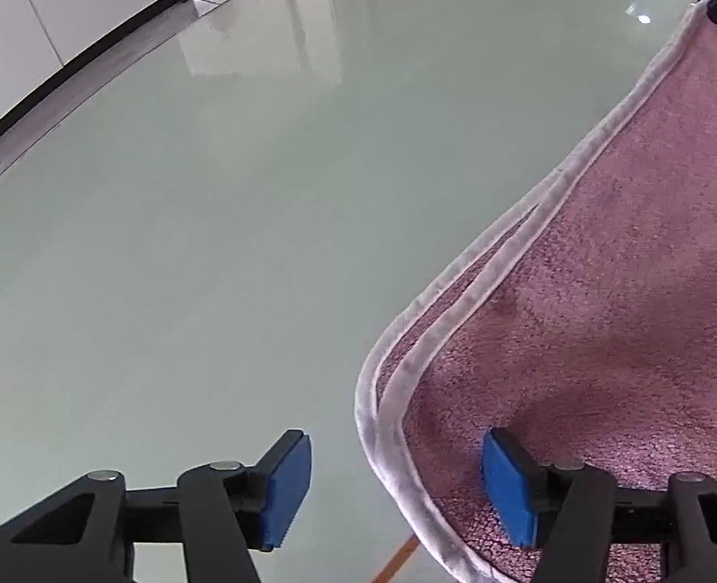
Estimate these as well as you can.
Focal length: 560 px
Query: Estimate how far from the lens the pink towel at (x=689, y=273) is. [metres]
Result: 0.200 metres.
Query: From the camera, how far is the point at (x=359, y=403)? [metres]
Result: 0.198 metres.
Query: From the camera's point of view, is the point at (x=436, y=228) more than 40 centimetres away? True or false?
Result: False.
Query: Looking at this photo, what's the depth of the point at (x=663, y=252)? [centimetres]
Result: 20.7 centimetres.
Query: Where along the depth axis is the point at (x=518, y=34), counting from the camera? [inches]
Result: 12.4 inches.
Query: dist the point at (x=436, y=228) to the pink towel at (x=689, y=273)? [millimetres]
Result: 112 millimetres.
